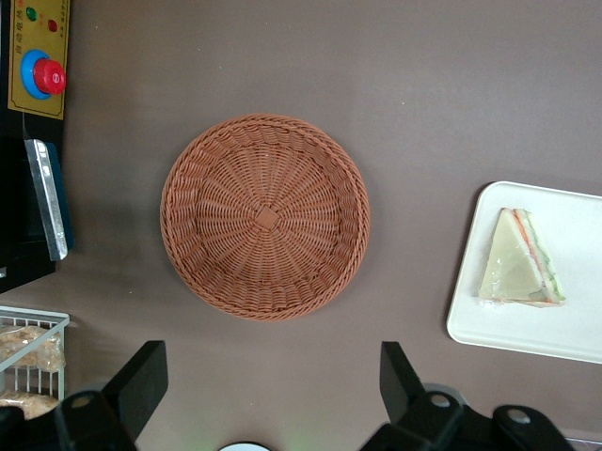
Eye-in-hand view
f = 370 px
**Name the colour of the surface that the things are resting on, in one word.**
Grey

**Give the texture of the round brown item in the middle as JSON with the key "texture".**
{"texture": "woven"}

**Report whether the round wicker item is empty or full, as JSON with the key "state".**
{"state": "empty"}

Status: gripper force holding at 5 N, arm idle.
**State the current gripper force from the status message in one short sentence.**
The gripper force is 5 N.

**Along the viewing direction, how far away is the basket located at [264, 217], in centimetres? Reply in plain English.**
55.1 centimetres.

